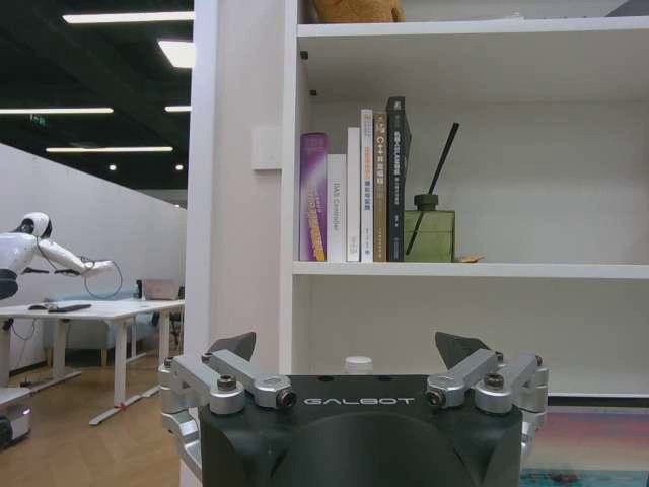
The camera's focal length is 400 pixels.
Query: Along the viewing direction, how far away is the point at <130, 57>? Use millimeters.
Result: approx. 5320 mm
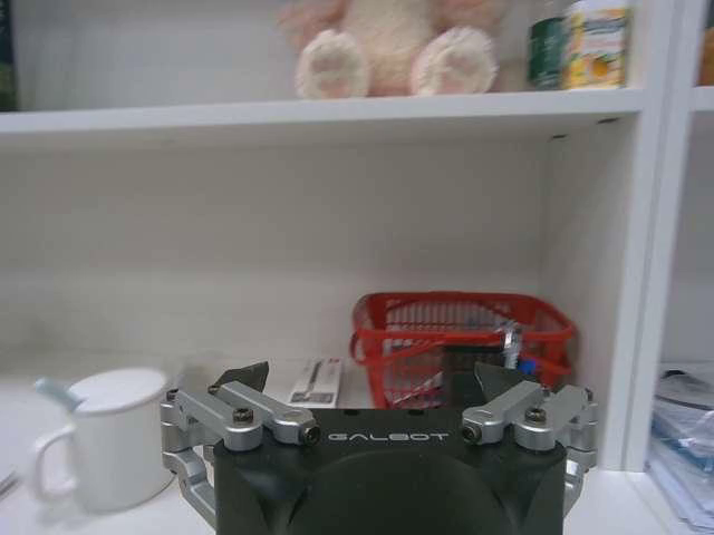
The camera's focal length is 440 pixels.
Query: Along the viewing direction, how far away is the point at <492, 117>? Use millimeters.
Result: approx. 381 mm
